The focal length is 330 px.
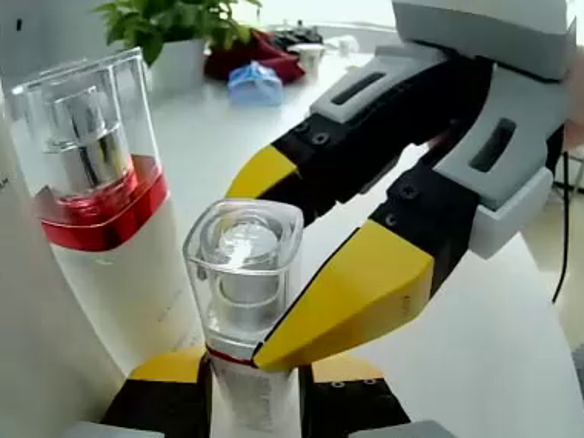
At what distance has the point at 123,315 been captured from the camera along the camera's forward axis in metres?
0.086

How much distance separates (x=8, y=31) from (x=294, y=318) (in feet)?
10.866

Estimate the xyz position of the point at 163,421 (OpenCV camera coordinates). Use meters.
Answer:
(-0.030, 0.050, 0.064)

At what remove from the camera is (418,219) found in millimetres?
75

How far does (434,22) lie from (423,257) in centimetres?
9.4

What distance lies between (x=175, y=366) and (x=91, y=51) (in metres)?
2.682

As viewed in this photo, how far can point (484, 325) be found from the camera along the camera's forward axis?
198 millimetres

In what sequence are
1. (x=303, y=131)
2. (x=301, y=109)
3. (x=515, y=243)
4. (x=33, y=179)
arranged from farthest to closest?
(x=301, y=109) → (x=515, y=243) → (x=303, y=131) → (x=33, y=179)

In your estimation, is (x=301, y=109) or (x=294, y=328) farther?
(x=301, y=109)

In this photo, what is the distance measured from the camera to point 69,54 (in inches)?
74.03

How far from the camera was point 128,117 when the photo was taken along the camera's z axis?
78 mm

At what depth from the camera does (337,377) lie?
88 millimetres

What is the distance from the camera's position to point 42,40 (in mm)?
1768

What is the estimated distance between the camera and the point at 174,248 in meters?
0.102

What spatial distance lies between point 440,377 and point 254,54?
0.773m

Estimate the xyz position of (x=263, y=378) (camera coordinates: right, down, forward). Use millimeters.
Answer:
(-8, 51, 96)

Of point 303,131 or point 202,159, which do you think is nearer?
point 303,131

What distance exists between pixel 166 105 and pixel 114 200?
615 millimetres

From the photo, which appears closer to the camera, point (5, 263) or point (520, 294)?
point (5, 263)

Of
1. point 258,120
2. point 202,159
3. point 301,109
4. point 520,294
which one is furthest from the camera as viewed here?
point 301,109

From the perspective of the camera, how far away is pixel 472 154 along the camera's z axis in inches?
3.14

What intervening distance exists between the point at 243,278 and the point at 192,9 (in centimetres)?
67.6

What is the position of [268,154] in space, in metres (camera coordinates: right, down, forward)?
(-0.008, -0.022, 0.111)
